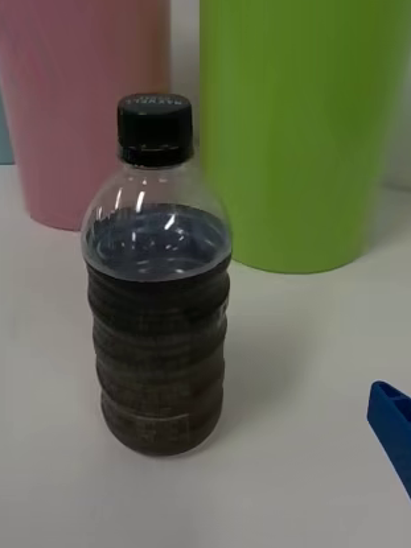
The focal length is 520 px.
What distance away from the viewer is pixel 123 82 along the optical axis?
41.6 cm

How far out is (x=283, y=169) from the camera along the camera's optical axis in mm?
377

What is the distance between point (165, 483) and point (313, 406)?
0.101 metres

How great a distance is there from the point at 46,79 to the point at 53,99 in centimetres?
1.6

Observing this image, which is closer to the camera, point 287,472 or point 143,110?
point 143,110

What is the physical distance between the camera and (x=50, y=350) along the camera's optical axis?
0.348 metres

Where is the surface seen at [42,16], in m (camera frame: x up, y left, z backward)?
(0.191, 0.120, -0.369)

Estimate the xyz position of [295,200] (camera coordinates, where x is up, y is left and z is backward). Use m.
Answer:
(0.055, -0.066, -0.389)

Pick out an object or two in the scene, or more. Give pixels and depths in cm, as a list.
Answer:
- bottle (156, 287): 21.6 cm

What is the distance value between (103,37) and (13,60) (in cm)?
7.7

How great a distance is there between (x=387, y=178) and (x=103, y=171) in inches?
12.05

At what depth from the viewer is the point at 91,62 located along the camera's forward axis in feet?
1.293

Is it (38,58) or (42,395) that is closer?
(42,395)

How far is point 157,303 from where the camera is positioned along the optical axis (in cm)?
22.0

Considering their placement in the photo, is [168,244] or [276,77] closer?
[168,244]

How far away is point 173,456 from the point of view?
0.934 feet

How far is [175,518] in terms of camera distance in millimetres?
256

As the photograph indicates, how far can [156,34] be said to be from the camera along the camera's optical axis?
16.59 inches
